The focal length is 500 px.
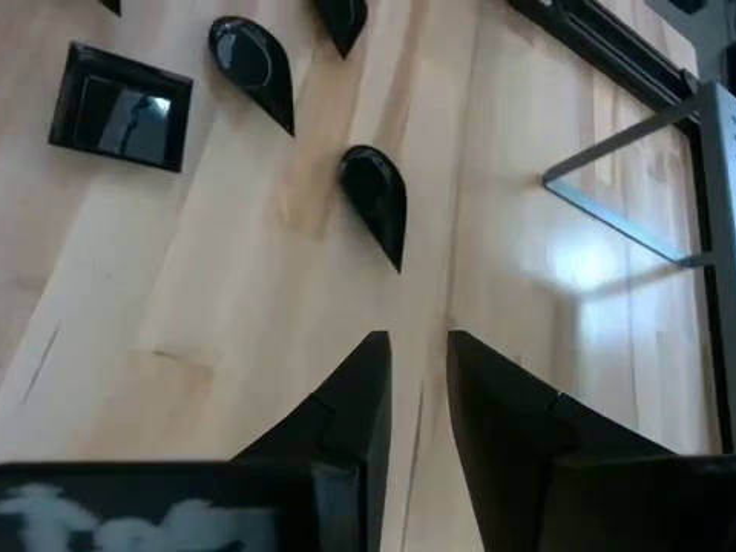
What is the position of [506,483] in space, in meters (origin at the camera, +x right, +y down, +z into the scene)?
(0.020, 0.030, 0.072)

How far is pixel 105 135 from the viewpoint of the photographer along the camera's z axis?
0.863ft

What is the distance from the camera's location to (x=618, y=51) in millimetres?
559

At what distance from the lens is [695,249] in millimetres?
554

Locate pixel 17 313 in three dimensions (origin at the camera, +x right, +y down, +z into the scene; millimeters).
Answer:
(-161, 17, 233)

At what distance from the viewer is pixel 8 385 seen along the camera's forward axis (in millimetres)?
224

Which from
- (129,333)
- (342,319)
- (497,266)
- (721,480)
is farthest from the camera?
(497,266)

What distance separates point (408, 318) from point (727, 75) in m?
3.462

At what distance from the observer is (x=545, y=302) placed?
0.409 metres

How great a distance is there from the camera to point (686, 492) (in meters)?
0.036

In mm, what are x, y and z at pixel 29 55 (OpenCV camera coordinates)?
(-177, -115, 264)

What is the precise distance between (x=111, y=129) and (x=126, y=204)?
0.040 meters

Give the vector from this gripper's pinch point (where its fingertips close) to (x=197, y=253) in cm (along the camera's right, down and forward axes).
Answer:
(-10.8, -3.1, 17.1)

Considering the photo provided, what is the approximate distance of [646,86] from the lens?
0.570 metres

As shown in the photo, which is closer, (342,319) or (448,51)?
(342,319)

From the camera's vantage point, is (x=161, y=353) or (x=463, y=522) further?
(x=463, y=522)

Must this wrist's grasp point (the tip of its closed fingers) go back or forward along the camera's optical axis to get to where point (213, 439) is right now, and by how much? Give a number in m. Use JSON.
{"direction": "forward", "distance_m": 0.151}

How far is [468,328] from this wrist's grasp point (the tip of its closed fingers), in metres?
0.261

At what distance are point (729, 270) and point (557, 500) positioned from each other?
0.285 m

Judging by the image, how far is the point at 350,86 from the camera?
14.47 inches

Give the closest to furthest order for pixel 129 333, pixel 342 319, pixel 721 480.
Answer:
pixel 721 480 → pixel 129 333 → pixel 342 319

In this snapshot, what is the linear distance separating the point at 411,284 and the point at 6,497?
318mm

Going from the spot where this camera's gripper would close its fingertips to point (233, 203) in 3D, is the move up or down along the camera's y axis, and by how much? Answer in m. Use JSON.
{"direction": "up", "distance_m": 0.062}

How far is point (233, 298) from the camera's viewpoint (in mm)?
284

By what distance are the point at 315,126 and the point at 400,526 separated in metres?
0.262

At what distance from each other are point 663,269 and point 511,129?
8.92 inches

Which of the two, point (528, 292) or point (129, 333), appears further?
point (528, 292)
